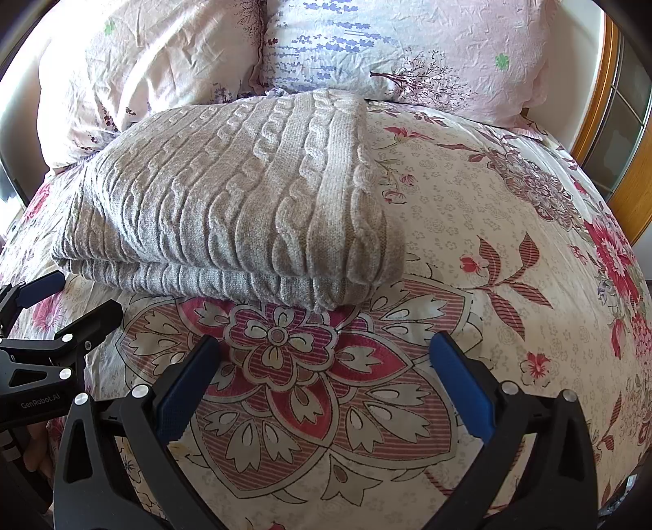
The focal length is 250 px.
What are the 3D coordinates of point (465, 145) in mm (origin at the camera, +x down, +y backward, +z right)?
(-134, -226, 156)

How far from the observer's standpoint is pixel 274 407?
0.325ft

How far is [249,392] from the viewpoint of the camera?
102 mm

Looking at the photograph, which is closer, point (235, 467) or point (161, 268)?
point (235, 467)

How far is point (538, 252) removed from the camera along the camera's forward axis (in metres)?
0.14

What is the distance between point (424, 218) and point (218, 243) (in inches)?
5.21

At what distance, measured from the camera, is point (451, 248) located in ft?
0.48

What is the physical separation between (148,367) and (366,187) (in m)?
0.14

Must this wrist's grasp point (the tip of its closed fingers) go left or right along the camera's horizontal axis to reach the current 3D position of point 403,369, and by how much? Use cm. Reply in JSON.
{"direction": "right", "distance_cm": 3.6}

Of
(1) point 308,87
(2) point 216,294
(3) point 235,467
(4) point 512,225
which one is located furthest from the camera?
(1) point 308,87

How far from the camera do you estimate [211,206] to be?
0.09 m

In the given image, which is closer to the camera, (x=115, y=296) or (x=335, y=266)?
(x=335, y=266)

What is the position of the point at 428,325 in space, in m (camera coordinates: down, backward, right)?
(0.031, -0.120, 0.054)

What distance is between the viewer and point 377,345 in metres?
0.12

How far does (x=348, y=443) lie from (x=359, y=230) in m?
0.09

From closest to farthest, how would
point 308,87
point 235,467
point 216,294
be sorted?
point 235,467 < point 216,294 < point 308,87

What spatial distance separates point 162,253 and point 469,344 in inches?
6.39

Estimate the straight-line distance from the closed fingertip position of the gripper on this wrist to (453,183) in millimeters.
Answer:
161

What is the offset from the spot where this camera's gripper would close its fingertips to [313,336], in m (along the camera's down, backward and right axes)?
(-0.002, 0.010, -0.007)

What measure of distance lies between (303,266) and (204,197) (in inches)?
2.05

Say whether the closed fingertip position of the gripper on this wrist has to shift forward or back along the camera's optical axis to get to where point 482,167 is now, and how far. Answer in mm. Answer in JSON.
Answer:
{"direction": "forward", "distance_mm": 74}

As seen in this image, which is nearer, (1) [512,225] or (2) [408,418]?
(2) [408,418]

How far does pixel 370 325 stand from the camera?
122 millimetres

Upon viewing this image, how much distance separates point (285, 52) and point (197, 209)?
31.5 cm

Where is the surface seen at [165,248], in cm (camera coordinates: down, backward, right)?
(-0.8, -10.1, -7.5)

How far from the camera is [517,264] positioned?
0.14m

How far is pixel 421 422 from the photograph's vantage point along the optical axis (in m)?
0.09
